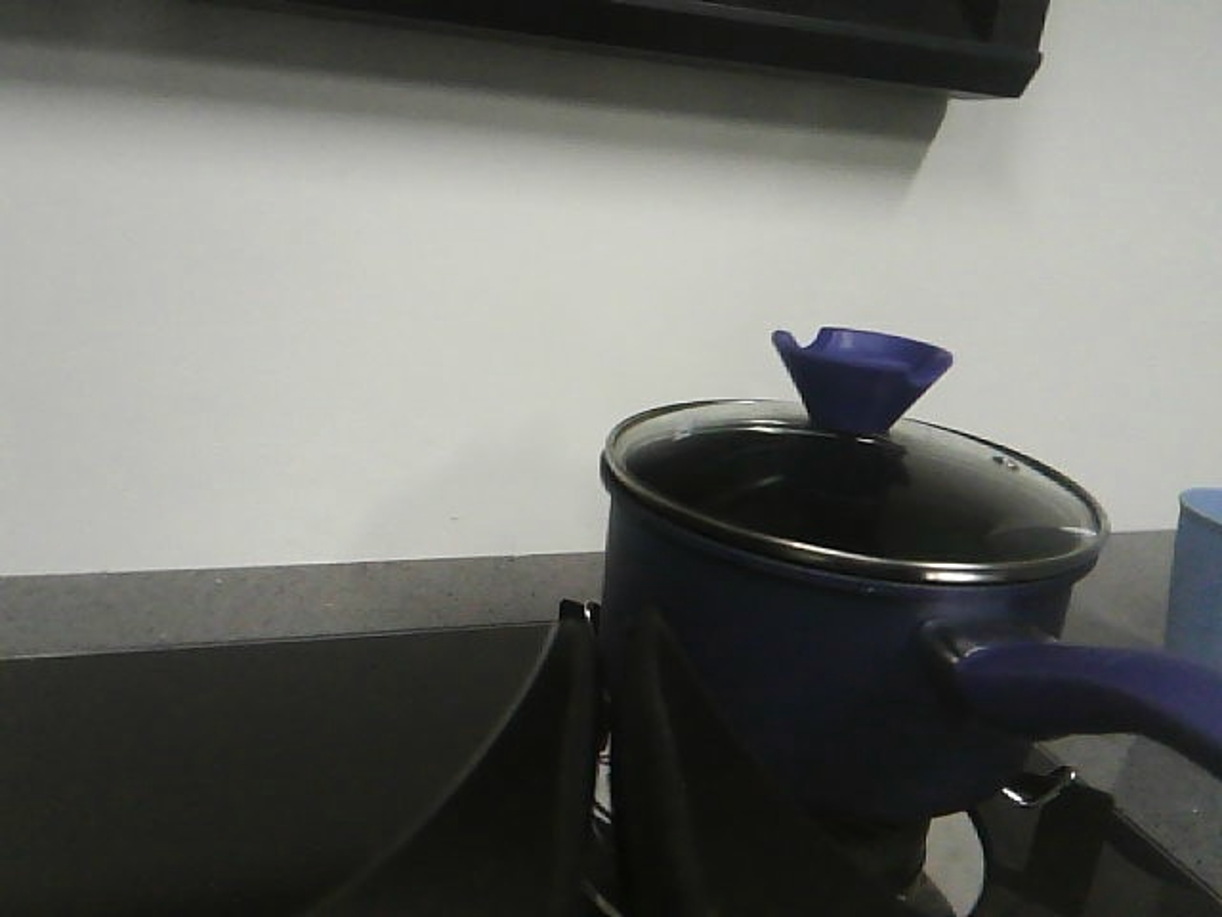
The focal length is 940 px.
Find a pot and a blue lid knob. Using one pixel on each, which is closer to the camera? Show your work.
Pot: pixel (860, 572), depth ≈ 26.3 cm
Blue lid knob: pixel (860, 381), depth ≈ 32.0 cm
Compare the depths: 26.3 < 32.0
Closer to the camera: pot
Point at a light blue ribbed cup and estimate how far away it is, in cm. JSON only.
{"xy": [1194, 606], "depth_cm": 49.4}
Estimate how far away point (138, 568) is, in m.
0.53
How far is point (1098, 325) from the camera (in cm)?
69.1
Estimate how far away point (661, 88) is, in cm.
54.2
